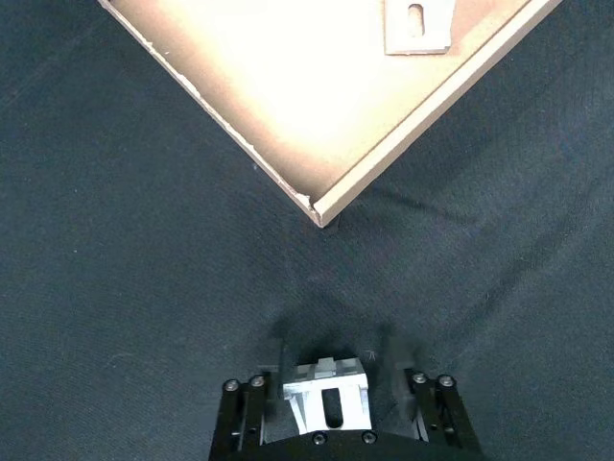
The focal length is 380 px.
does the surface at (x=308, y=220) exceed 8.3cm in distance from the camera
[A] No [B] Yes
[B]
does the surface at (x=476, y=400) exceed 30cm in distance from the camera
[A] No [B] Yes
[A]
does the surface at (x=71, y=384) exceed 9cm in distance from the camera
[A] No [B] Yes
[B]
does the surface at (x=126, y=219) exceed 9.3cm in distance from the camera
[A] Yes [B] No
[A]
does the surface at (x=381, y=193) exceed 50cm in distance from the camera
[A] No [B] Yes
[A]
does the surface at (x=261, y=54) exceed 34cm in distance from the camera
[A] Yes [B] No
[B]
What is the Euclidean distance between the surface at (x=363, y=384) and the surface at (x=381, y=193)?
[A] 10.0cm [B] 5.1cm
[A]
